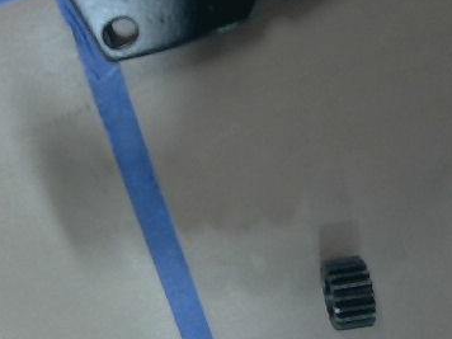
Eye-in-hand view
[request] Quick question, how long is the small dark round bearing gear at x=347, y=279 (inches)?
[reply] 0.8 in
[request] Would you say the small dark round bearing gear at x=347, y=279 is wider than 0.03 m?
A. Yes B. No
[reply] B. No
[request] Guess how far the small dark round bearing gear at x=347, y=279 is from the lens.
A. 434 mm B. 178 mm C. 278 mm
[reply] B. 178 mm
